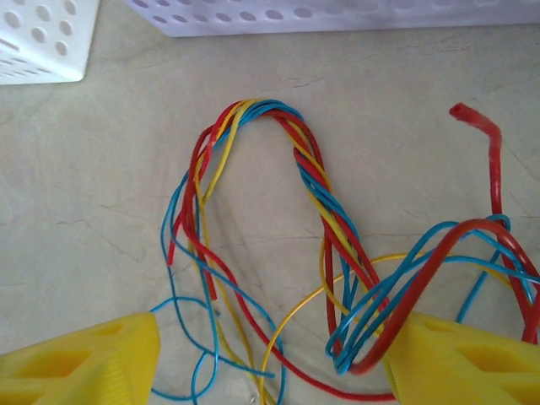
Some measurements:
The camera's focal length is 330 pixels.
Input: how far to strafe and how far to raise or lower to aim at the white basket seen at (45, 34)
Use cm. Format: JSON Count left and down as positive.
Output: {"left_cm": 14.6, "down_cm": -7.7}
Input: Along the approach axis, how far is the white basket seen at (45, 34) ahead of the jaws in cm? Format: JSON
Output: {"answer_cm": 17.3}
